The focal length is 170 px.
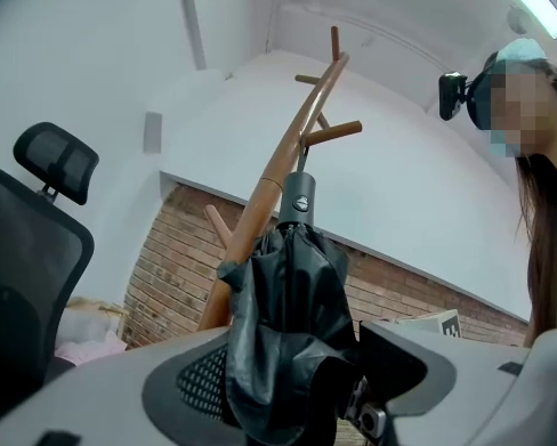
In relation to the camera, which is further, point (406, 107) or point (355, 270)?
point (406, 107)

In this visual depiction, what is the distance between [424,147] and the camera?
1019 mm

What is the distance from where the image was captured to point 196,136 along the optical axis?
0.958 m

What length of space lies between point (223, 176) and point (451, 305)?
5.448 feet

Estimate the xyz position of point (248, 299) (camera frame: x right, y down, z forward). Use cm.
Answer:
(-1.9, 4.5, 9.5)

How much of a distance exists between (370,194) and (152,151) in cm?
120.6

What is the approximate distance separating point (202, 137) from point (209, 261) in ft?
2.347

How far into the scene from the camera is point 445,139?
1.107 metres

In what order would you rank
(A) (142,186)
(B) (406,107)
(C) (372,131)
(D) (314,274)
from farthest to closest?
(B) (406,107), (C) (372,131), (A) (142,186), (D) (314,274)

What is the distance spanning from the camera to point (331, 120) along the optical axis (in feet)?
3.369

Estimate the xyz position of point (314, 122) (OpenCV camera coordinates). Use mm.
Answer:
(53, -160, 252)

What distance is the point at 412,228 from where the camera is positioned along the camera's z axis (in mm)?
784

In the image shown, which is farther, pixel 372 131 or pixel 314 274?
pixel 372 131

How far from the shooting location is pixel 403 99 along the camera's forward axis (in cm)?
123.3

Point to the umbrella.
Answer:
(287, 330)

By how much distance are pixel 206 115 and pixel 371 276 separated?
1409 millimetres

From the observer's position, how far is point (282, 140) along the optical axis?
0.230 m

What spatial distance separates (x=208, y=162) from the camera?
2.945 feet
